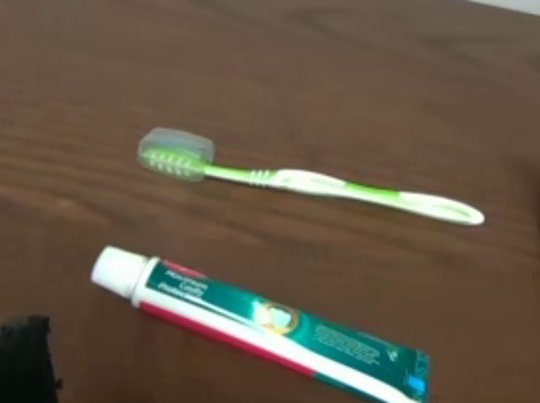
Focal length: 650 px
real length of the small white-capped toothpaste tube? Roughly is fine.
144 millimeters.
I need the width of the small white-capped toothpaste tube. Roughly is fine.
21 millimeters.
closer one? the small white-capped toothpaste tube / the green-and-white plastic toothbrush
The small white-capped toothpaste tube.
